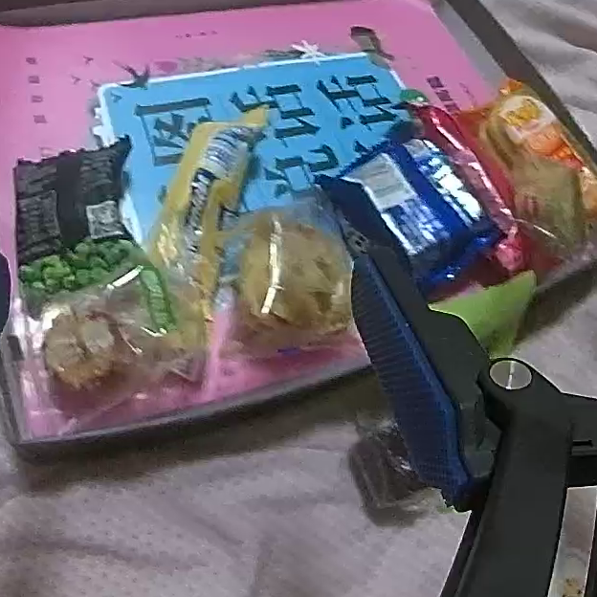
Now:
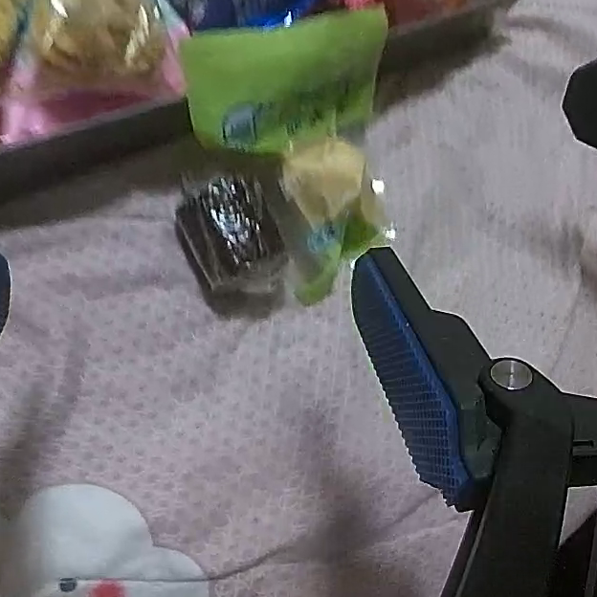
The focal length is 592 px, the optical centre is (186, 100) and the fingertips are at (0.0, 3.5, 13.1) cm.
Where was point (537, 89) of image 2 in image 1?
out of view
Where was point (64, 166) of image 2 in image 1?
[266, 410]
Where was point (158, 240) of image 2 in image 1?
[334, 468]
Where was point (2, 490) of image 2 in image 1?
out of view
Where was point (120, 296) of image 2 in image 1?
[299, 512]
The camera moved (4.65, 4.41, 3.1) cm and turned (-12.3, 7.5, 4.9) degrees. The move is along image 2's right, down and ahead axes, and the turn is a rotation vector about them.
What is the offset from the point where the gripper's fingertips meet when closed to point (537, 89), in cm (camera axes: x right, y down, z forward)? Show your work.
Same point in image 1: out of view, so can't triangulate
Estimated depth ~ 23.7 cm
Right of the camera ~ 16.1 cm
Down from the camera ~ -0.5 cm
From the fingertips = (right, down, depth) - fingertips = (16.1, -0.5, 23.7) - (0.0, 3.5, 13.1) = (16.1, -4.0, 10.6) cm
Is that point where the fingertips would close? no
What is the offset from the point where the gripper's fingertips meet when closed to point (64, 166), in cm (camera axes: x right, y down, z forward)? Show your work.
Same point in image 1: (266, 410)
Lens distortion: too large to triangulate
Estimated depth ~ 17.5 cm
Right of the camera = (x - centre x) * depth / focal length = (64 - 186) * 17.5 / 592 = -3.6 cm
Down from the camera = (y - centre y) * depth / focal length = (166 - 100) * 17.5 / 592 = 2.0 cm
From the fingertips = (right, down, depth) - fingertips = (-3.6, 2.0, 17.5) - (0.0, 3.5, 13.1) = (-3.6, -1.5, 4.4) cm
Is that point where the fingertips would close? no
